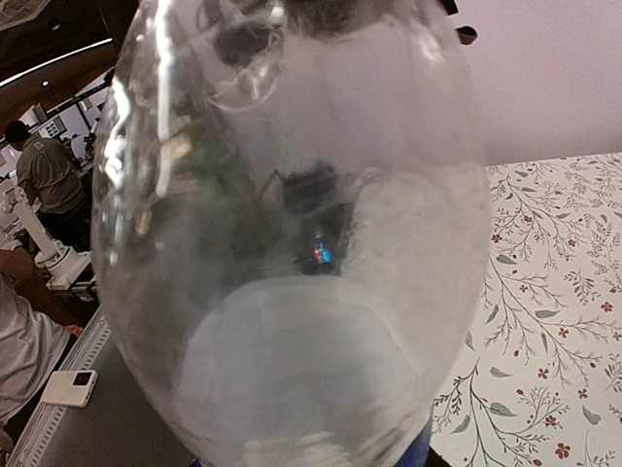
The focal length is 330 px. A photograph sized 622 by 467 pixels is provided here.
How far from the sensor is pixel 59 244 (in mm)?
798

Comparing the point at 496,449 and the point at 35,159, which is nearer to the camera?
the point at 496,449

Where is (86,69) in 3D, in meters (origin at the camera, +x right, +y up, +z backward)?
(-3.203, 2.302, -3.568)

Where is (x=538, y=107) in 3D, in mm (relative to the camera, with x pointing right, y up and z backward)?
(487, 267, -564)

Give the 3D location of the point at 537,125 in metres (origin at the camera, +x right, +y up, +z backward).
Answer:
(0.498, 0.233, -0.589)

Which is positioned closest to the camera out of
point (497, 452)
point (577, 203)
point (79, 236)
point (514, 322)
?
point (497, 452)

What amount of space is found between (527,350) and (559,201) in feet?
1.026

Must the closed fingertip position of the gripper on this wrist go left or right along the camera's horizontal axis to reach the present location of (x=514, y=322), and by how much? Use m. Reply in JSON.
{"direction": "right", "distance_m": 0.249}

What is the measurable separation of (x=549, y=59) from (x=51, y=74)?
16.929 ft

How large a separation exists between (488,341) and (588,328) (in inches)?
5.34

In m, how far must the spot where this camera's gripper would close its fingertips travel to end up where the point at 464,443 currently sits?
0.278

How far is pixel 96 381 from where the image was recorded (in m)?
0.479

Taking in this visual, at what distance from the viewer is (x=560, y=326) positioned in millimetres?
314

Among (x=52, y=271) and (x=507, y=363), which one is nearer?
(x=507, y=363)

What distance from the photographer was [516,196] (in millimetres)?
527

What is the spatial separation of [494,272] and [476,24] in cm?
47.1

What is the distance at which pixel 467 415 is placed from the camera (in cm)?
28.4

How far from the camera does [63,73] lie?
3.320m

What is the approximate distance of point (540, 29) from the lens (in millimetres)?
464

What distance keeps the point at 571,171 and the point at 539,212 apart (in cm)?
16.8

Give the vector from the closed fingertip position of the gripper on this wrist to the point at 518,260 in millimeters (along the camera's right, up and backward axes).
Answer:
(299, 11, -324)

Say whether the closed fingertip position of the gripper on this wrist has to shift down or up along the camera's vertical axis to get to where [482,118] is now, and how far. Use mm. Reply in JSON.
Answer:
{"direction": "up", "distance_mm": 294}

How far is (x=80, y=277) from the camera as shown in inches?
31.34

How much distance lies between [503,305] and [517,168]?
1.170ft

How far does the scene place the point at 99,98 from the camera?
122.34 inches

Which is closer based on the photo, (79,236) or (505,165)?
(505,165)

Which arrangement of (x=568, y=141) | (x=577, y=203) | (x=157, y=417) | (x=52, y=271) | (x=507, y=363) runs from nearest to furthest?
(x=507, y=363) → (x=157, y=417) → (x=577, y=203) → (x=568, y=141) → (x=52, y=271)
